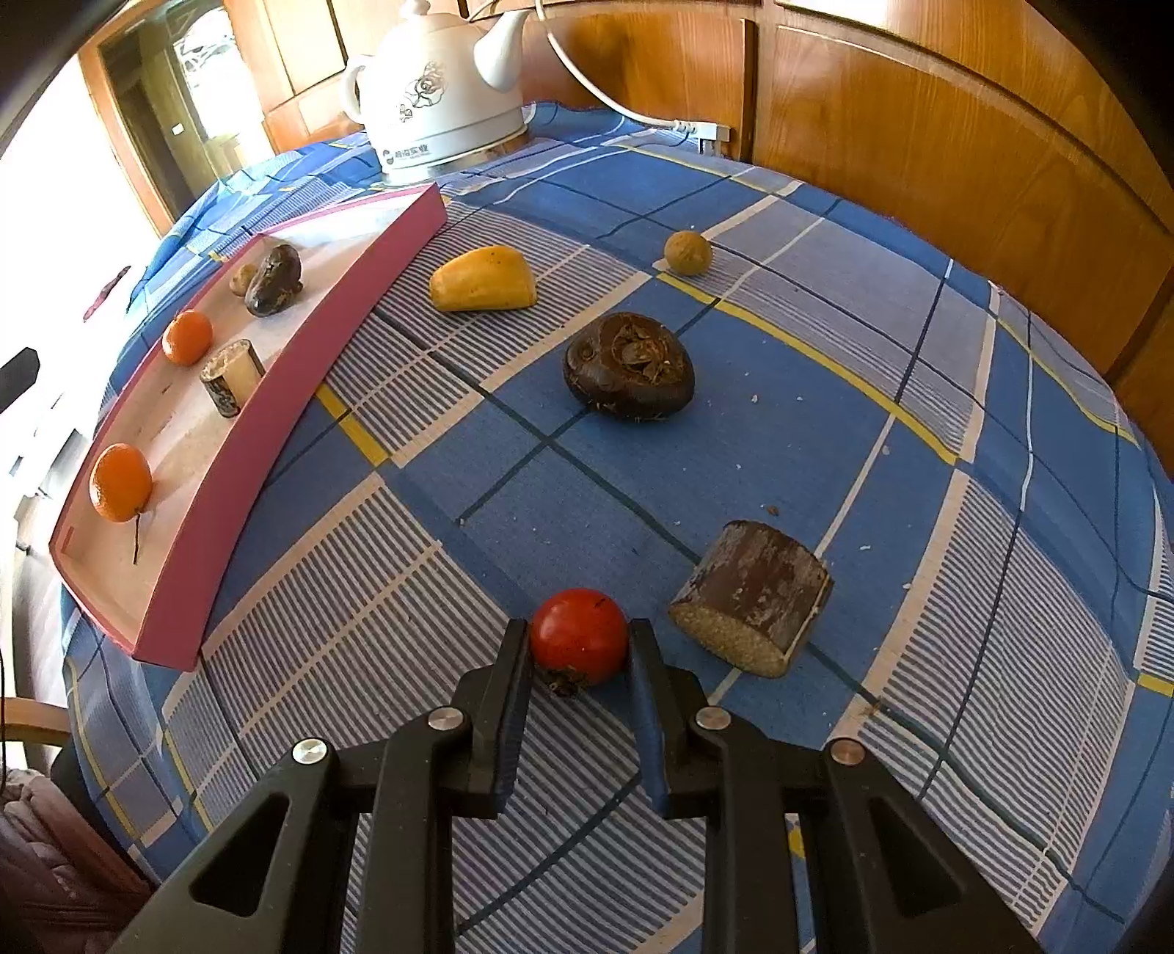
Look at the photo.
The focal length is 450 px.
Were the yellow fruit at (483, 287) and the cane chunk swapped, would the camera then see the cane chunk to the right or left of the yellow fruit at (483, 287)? left
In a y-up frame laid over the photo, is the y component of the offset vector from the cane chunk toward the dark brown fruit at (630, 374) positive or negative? positive
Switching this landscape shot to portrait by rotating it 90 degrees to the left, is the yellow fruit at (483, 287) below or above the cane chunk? below
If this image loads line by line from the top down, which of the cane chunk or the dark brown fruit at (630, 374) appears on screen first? the dark brown fruit
